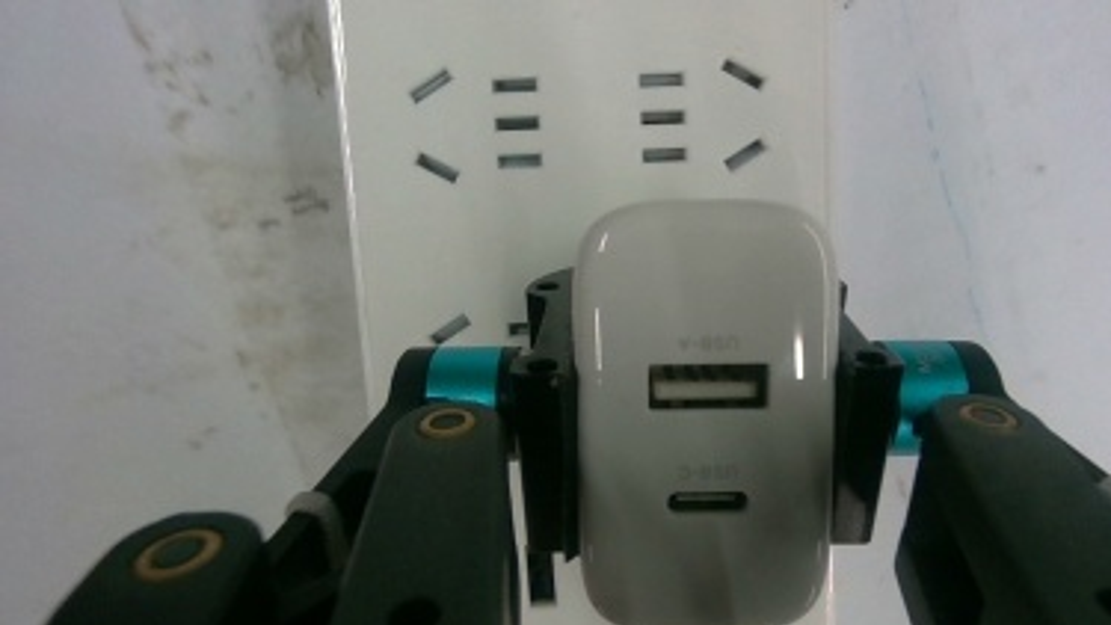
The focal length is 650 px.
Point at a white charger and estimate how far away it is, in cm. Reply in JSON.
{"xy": [703, 306], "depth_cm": 8.4}
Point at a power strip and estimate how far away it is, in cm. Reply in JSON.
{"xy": [537, 111], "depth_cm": 10.9}
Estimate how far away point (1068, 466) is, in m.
0.068
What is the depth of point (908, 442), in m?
0.090
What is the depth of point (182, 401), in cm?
14.4
